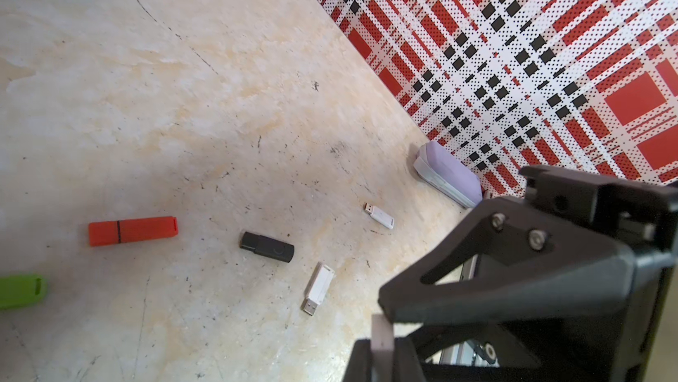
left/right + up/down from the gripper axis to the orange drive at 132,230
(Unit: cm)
It's 20.3 cm left and 3.9 cm down.

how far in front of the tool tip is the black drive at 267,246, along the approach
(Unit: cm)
Around 17.6 cm to go.

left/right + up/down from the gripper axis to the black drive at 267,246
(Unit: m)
It's 0.119 m left and 0.088 m down in the gripper's frame.

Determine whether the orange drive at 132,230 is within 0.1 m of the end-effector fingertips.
No

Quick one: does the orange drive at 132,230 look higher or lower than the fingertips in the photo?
The orange drive at 132,230 is higher in the photo.

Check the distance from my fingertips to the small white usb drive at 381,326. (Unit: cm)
Looks like 0.8 cm.

